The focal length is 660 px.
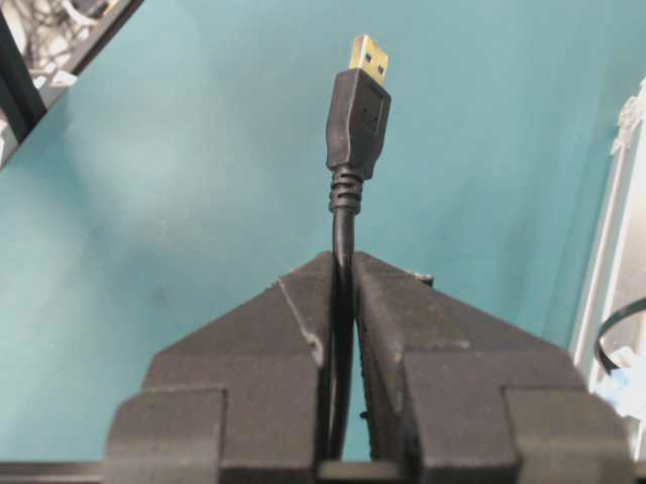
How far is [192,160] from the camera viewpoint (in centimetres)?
30.5

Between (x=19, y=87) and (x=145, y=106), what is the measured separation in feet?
0.186

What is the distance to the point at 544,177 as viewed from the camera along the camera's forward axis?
0.313 metres

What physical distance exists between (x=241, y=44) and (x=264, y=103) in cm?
4.2

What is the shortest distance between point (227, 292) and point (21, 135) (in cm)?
12.7

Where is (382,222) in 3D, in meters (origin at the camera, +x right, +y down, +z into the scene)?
(0.028, -0.013, 0.293)

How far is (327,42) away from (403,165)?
0.088 metres

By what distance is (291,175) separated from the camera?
30.4cm

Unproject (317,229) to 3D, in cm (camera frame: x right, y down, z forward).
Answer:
(-0.1, -1.0, 29.1)

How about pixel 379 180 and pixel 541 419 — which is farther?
pixel 379 180

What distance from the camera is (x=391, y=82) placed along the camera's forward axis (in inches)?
13.34

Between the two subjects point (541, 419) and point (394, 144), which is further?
point (394, 144)

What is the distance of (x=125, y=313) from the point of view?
0.871 ft

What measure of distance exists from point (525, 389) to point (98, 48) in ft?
1.064

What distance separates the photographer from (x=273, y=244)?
285 millimetres

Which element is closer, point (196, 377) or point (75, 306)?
point (196, 377)

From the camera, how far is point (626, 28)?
14.66 inches

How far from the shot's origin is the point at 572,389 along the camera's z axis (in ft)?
0.238

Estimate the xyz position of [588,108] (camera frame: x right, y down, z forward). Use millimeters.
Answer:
(140, -74, 339)

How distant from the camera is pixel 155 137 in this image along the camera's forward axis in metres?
0.311

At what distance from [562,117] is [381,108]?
200mm

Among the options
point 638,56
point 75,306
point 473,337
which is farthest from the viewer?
point 638,56

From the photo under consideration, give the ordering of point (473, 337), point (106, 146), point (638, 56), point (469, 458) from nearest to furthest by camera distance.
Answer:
point (469, 458) < point (473, 337) < point (106, 146) < point (638, 56)
